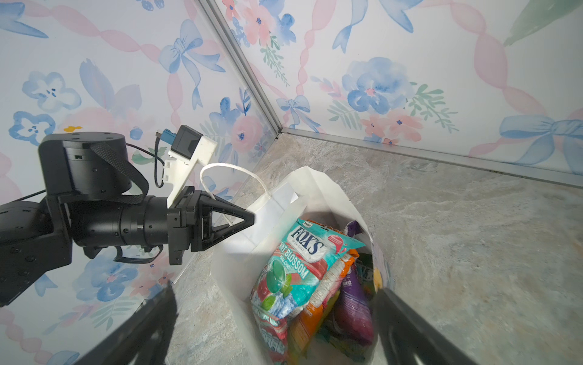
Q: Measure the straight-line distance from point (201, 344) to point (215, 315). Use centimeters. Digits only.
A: 6.2
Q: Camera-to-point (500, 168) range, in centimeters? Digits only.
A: 40.6
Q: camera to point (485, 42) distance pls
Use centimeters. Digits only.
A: 30.9
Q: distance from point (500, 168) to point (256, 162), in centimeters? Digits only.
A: 68.0
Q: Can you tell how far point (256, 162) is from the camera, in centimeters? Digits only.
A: 83.2
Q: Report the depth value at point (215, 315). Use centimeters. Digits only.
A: 51.0
